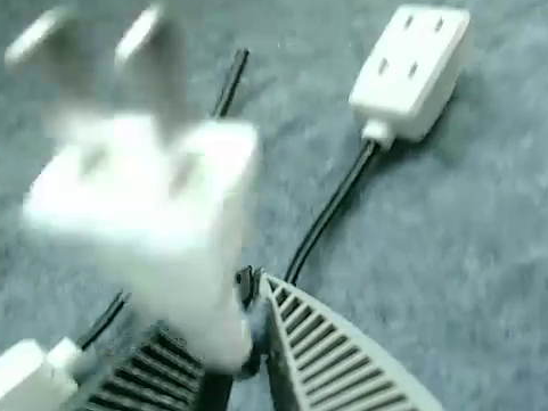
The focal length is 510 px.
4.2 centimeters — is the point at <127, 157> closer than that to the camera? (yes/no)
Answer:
no
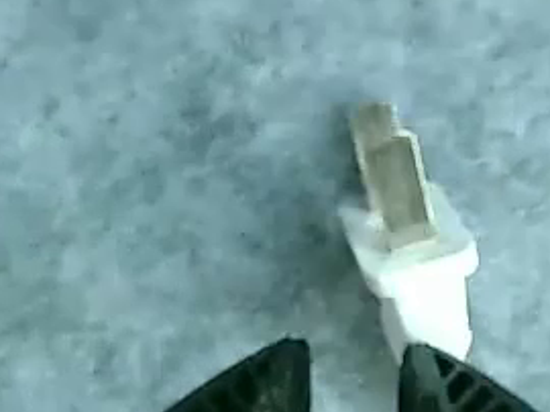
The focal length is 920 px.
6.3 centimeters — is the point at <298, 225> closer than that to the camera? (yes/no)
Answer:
no
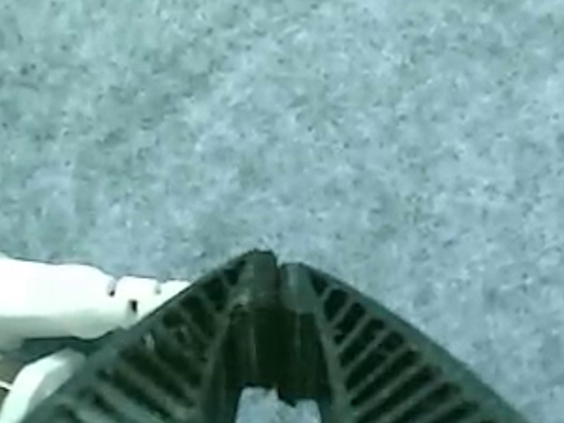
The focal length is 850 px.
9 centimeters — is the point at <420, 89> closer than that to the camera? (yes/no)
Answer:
no
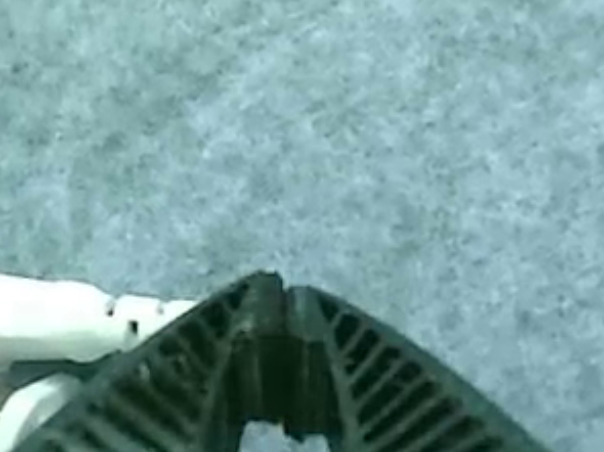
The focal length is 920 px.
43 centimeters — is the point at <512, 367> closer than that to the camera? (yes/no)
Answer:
yes
